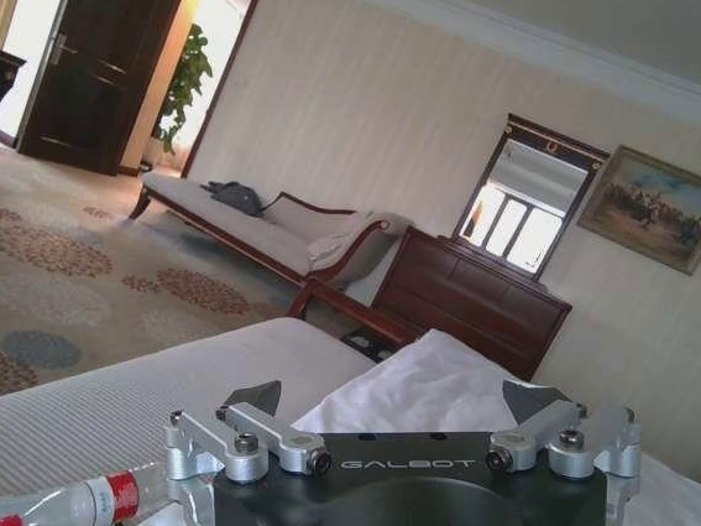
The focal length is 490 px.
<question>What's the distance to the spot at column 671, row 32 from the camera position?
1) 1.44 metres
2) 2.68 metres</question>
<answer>2</answer>
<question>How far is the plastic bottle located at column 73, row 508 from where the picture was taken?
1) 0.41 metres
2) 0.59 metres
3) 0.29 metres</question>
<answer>2</answer>
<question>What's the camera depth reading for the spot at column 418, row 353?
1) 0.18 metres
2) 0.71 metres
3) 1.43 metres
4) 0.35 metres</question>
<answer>3</answer>
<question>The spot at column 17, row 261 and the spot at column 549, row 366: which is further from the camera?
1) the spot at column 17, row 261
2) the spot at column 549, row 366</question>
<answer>2</answer>
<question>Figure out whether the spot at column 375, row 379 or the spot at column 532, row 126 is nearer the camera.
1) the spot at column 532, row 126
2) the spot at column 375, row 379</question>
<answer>2</answer>
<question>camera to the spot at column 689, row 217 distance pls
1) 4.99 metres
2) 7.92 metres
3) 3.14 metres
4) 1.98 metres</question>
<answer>3</answer>
